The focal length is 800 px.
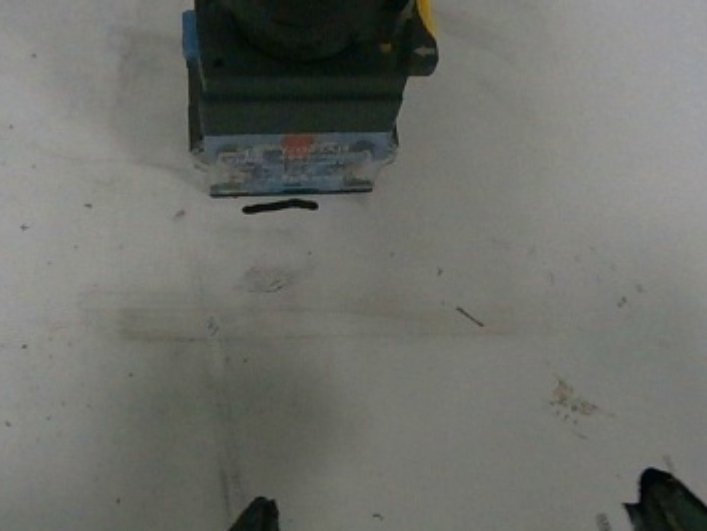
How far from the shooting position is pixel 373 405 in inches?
5.95

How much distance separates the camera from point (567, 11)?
0.189 meters

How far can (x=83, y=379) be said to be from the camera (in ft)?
0.478

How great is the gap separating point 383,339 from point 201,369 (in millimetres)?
36

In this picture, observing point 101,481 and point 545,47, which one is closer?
point 101,481

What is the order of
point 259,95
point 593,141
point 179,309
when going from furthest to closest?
point 593,141 > point 179,309 > point 259,95

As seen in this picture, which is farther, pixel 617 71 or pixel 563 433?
pixel 617 71

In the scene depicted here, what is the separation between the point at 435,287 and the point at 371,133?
0.118 feet

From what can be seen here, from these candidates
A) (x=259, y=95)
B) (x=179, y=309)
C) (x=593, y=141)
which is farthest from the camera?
(x=593, y=141)

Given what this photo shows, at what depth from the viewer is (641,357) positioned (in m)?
0.162

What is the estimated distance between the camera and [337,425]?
0.488 feet

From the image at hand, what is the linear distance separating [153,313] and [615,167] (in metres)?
0.103

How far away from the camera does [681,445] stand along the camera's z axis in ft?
0.513

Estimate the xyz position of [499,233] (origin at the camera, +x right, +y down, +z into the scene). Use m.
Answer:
(0.030, -0.006, 0.167)

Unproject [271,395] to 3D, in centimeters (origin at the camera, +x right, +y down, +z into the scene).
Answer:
(-1.5, 2.5, 14.9)

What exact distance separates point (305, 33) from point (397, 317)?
6.1cm

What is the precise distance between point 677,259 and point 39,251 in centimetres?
13.1

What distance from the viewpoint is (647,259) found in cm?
17.0

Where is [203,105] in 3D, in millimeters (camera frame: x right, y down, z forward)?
(-24, -25, 130)

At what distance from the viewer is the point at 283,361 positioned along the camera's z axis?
0.152 metres

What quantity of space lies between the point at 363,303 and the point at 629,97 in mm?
80

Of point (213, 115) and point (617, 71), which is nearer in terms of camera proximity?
point (213, 115)

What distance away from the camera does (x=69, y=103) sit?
0.538ft
